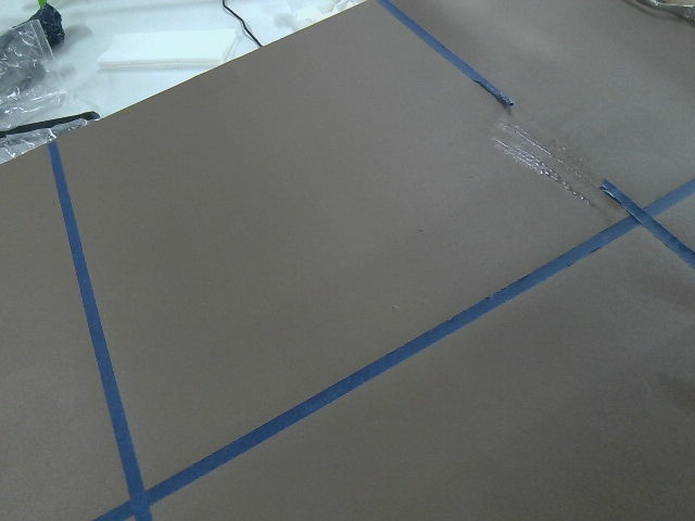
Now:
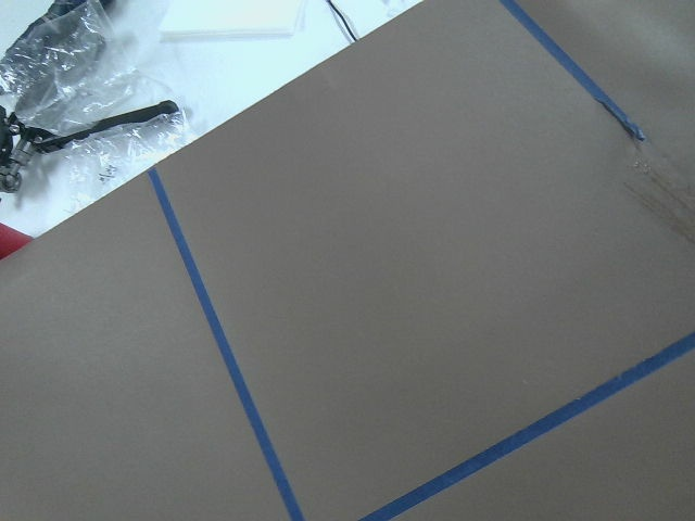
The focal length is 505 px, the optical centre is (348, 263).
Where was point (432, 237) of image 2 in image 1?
[317, 188]
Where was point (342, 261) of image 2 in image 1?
[227, 211]
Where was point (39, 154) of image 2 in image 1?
out of view
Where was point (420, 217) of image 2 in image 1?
[308, 172]
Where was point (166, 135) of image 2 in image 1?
hidden
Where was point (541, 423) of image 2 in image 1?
[412, 347]
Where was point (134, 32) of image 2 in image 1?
[74, 65]
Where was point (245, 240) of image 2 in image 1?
[133, 197]
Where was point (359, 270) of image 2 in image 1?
[243, 219]
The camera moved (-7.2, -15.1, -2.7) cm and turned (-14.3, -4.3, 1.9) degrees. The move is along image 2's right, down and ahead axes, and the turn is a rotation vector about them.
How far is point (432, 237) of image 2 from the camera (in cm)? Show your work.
Match in image 1: (317, 188)
Lens distortion: small
With the camera's turn undone = (317, 188) rotated by (14.3, 4.3, -1.9) degrees = (349, 52)
Parallax in y = 52 - 237 = -185 px
Pixels from centre = 52 - 263 = -211 px
Depth = (focal length * move down - pixels from centre * move ahead) / parallax = (505 * (-15.1) - (-211) * (-2.7)) / (-185) = (-7625.5 - 569.7) / (-185) = -8195.2 / (-185) = 44.3 cm
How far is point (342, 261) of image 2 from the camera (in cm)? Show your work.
Match in image 1: (227, 211)
Lens distortion: small
With the camera's turn undone = (227, 211) rotated by (14.3, 4.3, -1.9) degrees = (257, 83)
Parallax in y = 83 - 261 = -178 px
Pixels from centre = 83 - 263 = -180 px
Depth = (focal length * move down - pixels from centre * move ahead) / parallax = (505 * (-15.1) - (-180) * (-2.7)) / (-178) = (-7625.5 - 486) / (-178) = -8111.5 / (-178) = 45.6 cm
